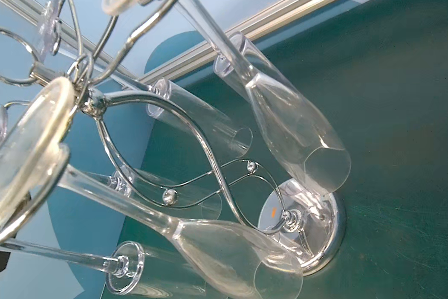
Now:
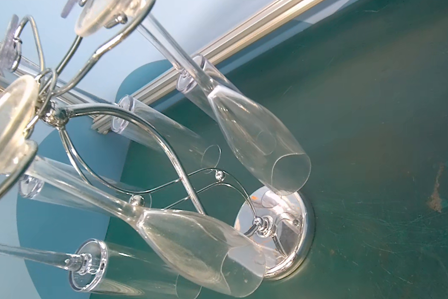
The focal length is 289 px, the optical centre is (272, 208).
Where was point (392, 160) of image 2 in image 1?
[438, 166]
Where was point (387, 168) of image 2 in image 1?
[432, 175]
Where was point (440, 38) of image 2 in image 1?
out of view
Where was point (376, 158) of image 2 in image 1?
[420, 162]
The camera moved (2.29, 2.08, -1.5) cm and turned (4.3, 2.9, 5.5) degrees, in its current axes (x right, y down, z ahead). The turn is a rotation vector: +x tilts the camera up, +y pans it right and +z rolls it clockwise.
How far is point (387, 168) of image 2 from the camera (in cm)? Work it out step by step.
Same point in image 1: (432, 175)
Lens distortion: small
With the camera's turn undone = (432, 175) rotated by (-4.3, -2.9, -5.5) degrees = (410, 183)
Parallax in x = 410 - 387 = 23 px
Pixels from centre = 410 - 272 = 138 px
Depth = (focal length * move right - pixels from centre * move ahead) / parallax = (289 * 2.29 - 138 * (-1.5)) / 23 = (661.81 - (-207)) / 23 = 868.81 / 23 = 37.8 cm
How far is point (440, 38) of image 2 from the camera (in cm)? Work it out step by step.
Same point in image 1: out of view, so can't triangulate
Depth by eye ≈ 39.8 cm
